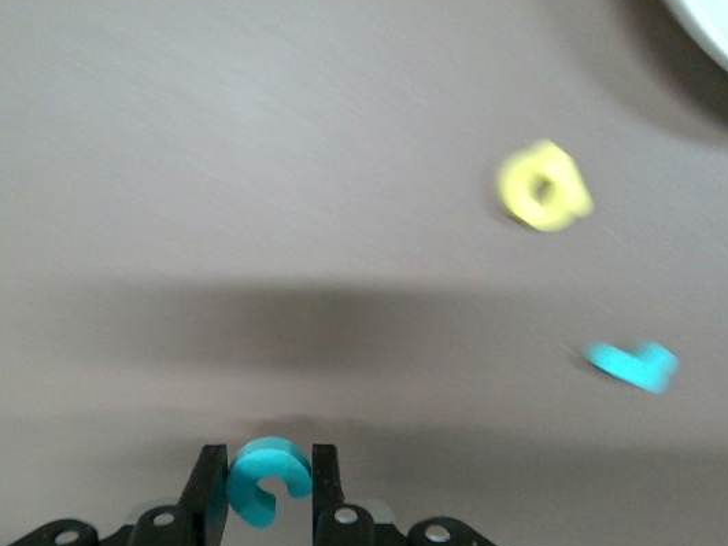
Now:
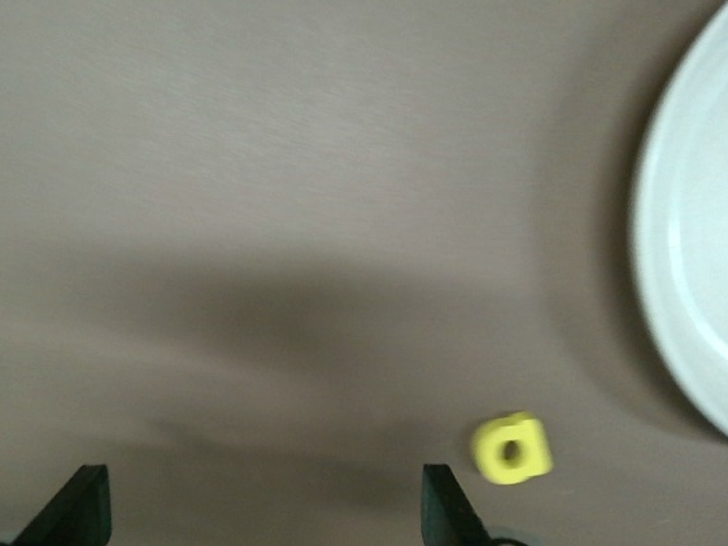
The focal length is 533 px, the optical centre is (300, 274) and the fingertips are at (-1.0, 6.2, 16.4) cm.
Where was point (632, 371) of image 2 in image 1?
[658, 78]
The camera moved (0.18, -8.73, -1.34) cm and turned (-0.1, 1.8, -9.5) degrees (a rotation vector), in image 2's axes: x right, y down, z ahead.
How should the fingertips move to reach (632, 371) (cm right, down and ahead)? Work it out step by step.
Same point in image 1: (658, 78)
Lens distortion: small
Corrected for the turn = (658, 78) rotated by (0.1, -1.8, 9.5) degrees = (661, 140)
Disparity in y = 140 - 371 = -231 px
Pixels from centre = 140 - 274 = -134 px
Depth = (focal length * move down - pixels from centre * move ahead) / disparity = (533 * (-8.73) - (-134) * (-1.34)) / (-231) = (-4653.09 - 179.56) / (-231) = -4832.65 / (-231) = 20.9 cm
Right of the camera: about 13.2 cm
Down from the camera: about 3.8 cm
From the fingertips = (right, down, depth) - fingertips = (13.2, 3.8, 20.9) - (-1.0, 6.2, 16.4) = (14.2, -2.4, 4.5) cm
Is that point where the fingertips would close? no
